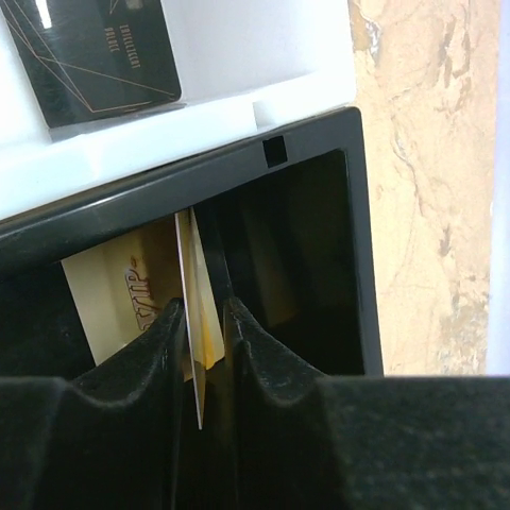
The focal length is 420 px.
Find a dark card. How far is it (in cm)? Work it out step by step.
Location: (98, 61)
Edge pixels: (24, 65), (167, 33)
Apparent size = sqrt((167 - 24)**2 + (65 - 33)**2) = 147 px
Real size ~ 5.4 cm
Depth = focal length * real size / apparent size = 420 * 5.4 / 147 = 15.4 cm
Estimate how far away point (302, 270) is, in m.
0.16
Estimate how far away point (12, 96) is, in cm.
13.7
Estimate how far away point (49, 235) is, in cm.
7.9
